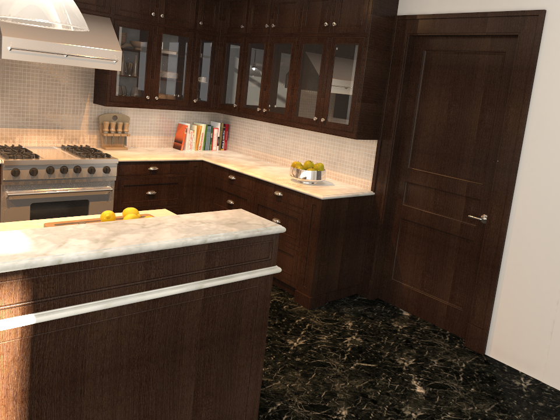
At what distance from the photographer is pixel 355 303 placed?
4.29 m

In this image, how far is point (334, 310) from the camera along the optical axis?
4.12 meters

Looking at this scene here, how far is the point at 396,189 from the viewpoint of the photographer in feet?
13.8

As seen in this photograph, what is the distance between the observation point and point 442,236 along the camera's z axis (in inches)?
156

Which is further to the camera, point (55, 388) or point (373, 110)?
point (373, 110)

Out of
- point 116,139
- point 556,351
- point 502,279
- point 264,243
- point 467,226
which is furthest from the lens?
point 116,139

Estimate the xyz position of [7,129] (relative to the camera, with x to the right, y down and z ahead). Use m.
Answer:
(-2.38, -0.71, 4.44)

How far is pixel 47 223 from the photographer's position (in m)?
2.45

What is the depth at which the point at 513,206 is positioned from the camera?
3423 millimetres

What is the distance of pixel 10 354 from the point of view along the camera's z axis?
5.39ft

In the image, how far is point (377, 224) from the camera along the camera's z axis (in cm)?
428

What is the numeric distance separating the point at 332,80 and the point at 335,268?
1536 millimetres

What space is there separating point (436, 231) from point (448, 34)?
58.1 inches

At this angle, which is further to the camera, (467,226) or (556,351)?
(467,226)

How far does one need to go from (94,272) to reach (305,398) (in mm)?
1650

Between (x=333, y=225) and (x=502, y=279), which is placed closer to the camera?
(x=502, y=279)

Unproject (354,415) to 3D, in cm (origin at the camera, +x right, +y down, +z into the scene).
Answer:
(40, 109, 285)

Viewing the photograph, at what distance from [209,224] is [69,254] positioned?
62 centimetres

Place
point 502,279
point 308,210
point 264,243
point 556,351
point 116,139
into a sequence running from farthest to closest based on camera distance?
point 116,139 > point 308,210 > point 502,279 > point 556,351 > point 264,243

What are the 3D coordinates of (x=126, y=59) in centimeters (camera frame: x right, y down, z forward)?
(-142, -140, 466)

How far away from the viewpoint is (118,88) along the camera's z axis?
468cm

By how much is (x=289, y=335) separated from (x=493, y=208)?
1649 mm

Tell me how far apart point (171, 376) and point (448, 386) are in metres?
1.90
